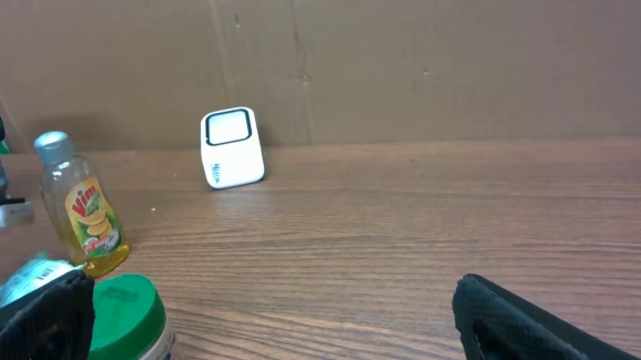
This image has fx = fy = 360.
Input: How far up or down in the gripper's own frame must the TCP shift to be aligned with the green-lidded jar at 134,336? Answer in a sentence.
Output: For the arm to point straight at the green-lidded jar at 134,336, its up/down shift in the end effector's frame is 12 centimetres down.
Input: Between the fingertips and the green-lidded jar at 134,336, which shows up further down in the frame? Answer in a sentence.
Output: In the frame, the green-lidded jar at 134,336 appears further down.
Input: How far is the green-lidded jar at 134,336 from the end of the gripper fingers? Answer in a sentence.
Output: Measured at the fingertips, my distance to the green-lidded jar at 134,336 is 18 centimetres.
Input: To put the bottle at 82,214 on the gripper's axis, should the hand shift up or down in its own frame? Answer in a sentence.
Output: In the tool frame, the vertical direction toward the bottle at 82,214 is down.
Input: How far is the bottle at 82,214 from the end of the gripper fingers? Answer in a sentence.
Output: Measured at the fingertips, my distance to the bottle at 82,214 is 36 centimetres.
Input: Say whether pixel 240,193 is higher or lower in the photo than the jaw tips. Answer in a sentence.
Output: Pixel 240,193 is higher in the photo.
